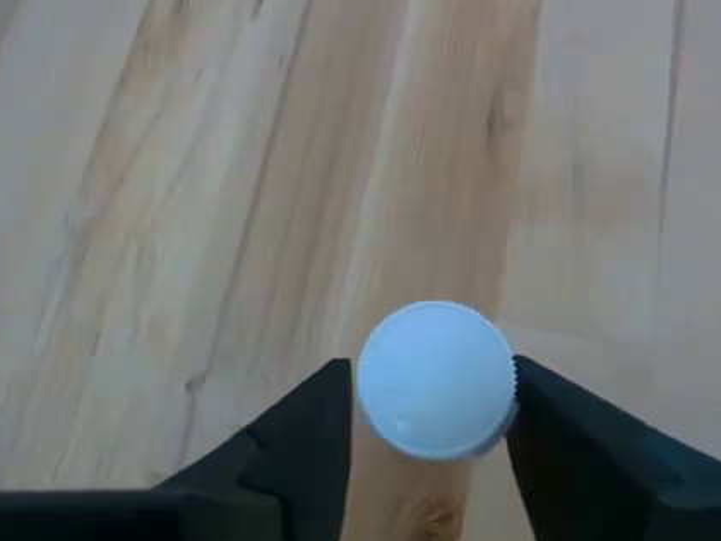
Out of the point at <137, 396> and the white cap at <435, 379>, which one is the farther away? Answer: the point at <137, 396>
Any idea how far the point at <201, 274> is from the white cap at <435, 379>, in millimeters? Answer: 99 mm
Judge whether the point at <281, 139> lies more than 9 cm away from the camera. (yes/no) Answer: yes
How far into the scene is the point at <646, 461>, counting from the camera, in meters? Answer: 0.063 m
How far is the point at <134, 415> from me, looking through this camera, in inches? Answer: 6.2 in
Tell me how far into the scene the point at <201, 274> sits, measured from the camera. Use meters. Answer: 0.169 m
